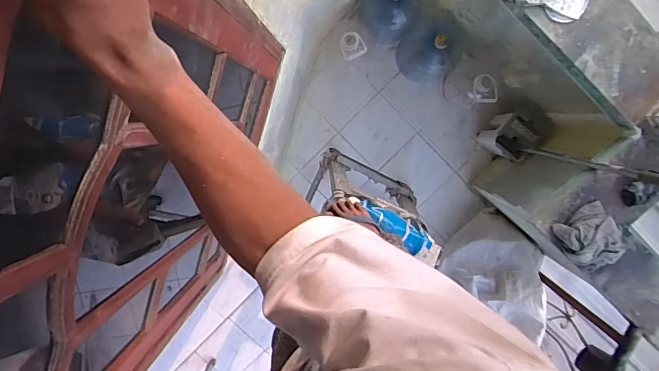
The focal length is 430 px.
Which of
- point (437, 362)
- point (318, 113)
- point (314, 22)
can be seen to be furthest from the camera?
point (318, 113)

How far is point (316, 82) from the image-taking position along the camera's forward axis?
2075 millimetres

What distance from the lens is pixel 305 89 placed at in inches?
80.03

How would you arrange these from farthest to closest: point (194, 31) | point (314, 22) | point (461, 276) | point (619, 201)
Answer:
point (461, 276) → point (314, 22) → point (619, 201) → point (194, 31)

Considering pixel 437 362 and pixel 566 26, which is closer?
pixel 437 362

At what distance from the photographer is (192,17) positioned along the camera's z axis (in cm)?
60.8

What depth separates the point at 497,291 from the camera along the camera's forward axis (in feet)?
6.038

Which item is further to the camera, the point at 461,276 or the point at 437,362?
the point at 461,276

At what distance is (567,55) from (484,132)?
70.1 centimetres

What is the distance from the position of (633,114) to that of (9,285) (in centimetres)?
133.1

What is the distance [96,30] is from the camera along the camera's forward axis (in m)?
0.262

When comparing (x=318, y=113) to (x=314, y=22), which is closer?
(x=314, y=22)

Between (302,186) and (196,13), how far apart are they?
5.649 ft

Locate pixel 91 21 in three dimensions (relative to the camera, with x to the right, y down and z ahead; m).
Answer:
(-0.144, -0.099, 0.258)

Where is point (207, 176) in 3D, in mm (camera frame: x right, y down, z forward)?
(-92, -7, 322)

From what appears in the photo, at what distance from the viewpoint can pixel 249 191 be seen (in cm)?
33.3

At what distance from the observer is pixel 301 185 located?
2294 millimetres

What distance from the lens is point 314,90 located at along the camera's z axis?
2104 millimetres

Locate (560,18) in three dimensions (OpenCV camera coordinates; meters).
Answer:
(0.648, -0.468, 1.194)

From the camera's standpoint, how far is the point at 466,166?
204.8cm

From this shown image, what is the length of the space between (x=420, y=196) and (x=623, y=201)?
115.9cm

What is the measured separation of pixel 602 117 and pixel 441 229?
1097 mm

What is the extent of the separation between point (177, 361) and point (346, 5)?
2084mm
